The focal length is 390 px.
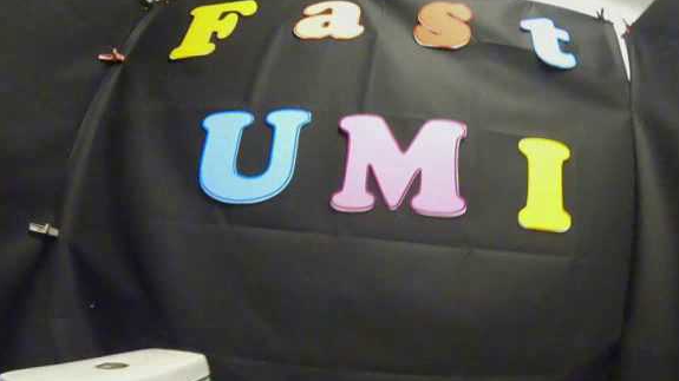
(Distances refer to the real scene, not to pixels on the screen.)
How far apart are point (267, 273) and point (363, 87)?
678 mm

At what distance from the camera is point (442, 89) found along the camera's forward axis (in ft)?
3.771

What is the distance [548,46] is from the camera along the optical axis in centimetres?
121.7

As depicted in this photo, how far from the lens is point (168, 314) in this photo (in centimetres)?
95.2

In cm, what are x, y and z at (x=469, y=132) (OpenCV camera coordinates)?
(37.1, -20.5, 108.7)

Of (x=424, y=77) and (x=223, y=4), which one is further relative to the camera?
(x=223, y=4)

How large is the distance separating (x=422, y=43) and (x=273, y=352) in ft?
3.895

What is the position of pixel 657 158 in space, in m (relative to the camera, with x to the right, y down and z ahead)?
(1.000, -0.177, 0.947)

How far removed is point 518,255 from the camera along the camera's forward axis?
949mm

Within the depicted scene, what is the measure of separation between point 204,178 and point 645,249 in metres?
1.320

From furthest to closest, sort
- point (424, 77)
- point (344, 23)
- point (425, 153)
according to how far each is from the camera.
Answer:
point (344, 23)
point (424, 77)
point (425, 153)

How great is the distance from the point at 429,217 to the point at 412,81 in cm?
50.5

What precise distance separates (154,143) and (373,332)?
93.2 cm

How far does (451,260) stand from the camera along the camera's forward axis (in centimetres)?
95.4

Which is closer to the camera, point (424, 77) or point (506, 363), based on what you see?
point (506, 363)

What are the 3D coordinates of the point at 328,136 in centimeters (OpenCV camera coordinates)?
(-3.4, -17.8, 109.9)

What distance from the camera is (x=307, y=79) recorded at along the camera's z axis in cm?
118.4

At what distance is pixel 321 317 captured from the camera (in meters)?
0.927

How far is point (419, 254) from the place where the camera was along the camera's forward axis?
0.964 metres

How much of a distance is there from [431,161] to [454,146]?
87 mm

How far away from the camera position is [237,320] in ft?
3.077

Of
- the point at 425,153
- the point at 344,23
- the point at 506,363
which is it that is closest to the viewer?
the point at 506,363
